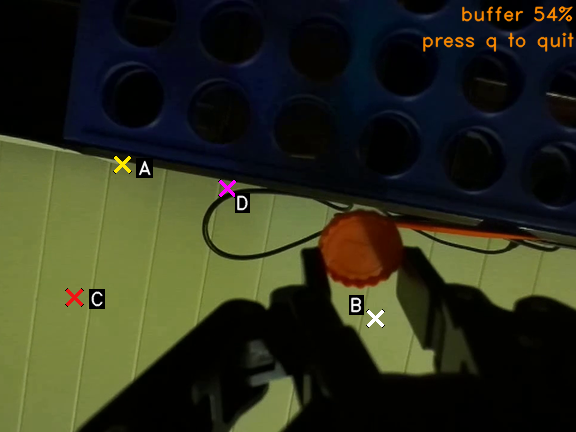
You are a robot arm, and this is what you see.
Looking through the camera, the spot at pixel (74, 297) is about 27.1 inches away.
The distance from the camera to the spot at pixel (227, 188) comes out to 26.0 inches.
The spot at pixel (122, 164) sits 26.1 inches from the camera.
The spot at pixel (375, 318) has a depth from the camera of 26.5 inches.
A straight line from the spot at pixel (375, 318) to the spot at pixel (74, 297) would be 18.5 inches long.
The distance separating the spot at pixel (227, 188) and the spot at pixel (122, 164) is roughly 6.4 inches.
